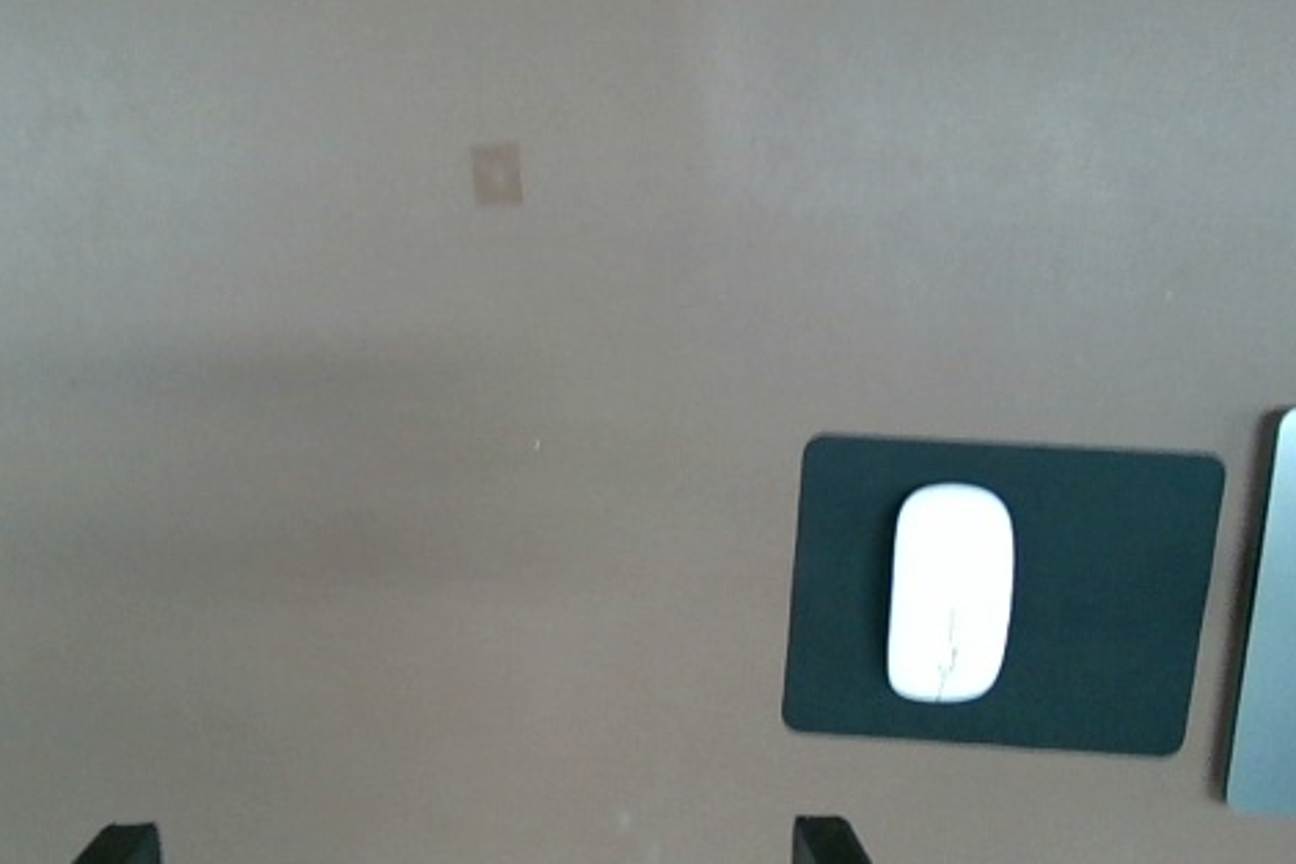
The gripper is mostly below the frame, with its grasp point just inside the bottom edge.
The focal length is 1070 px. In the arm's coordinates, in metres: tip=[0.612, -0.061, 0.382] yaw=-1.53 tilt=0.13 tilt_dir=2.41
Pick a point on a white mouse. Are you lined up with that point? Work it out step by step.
White mouse: at (956, 526)
Going straight down, the gripper lands at: (602, 416)
Error right in the image: about 0.177 m
Error up in the image: about -0.055 m
Image right, in the arm's axes = (cos(yaw), sin(yaw)) = (cos(-1.53), sin(-1.53)) = (0.041, -0.999)
Image up, in the arm's axes = (-sin(yaw), cos(yaw)) = (0.999, 0.041)
Move = error right * image right + error up * image up = 0.177 * (0.041, -0.999) + (-0.055) * (0.999, 0.041) = (-0.048, -0.179) m
Target = tip + move = (0.612, -0.061) + (-0.048, -0.179) = (0.564, -0.240) m
Length of the move = sqrt((-0.048)^2 + (-0.179)^2) = 0.185 m
Lined up (within 0.02 m)? 0.185 >= 0.02, so no
